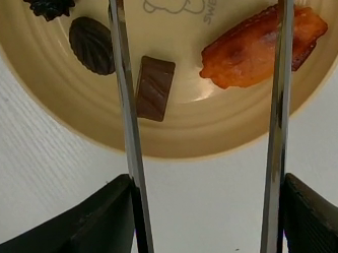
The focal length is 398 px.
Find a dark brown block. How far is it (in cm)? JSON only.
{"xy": [154, 87], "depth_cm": 23.5}
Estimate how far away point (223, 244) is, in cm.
31.0
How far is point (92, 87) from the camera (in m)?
0.242
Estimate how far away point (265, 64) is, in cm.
22.9
